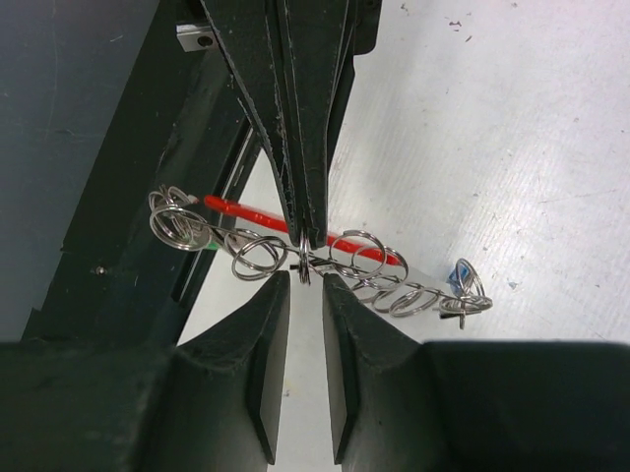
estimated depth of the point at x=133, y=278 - 36 centimeters
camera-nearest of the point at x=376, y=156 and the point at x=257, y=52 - The point at x=257, y=52
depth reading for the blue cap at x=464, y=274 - 28 centimeters
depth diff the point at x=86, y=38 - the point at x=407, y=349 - 32 centimeters
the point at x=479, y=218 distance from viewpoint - 28 centimeters
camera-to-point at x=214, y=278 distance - 34 centimeters
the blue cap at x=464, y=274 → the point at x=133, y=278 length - 29 centimeters
